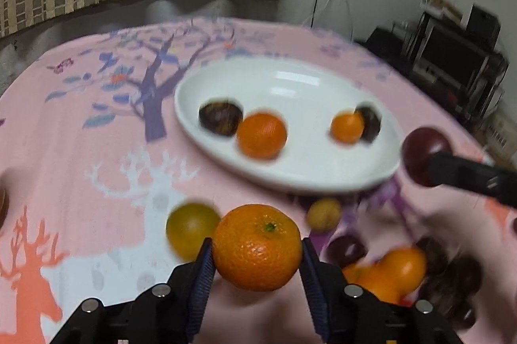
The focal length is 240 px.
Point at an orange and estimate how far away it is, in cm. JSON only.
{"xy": [256, 250], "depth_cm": 9.8}
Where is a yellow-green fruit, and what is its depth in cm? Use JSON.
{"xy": [192, 223], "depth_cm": 13.8}
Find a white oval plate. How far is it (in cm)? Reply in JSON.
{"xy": [307, 94], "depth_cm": 32.1}
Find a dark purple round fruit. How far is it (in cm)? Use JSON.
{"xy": [421, 142], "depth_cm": 11.7}
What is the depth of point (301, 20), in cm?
104.5
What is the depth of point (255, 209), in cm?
11.3
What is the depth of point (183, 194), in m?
0.188
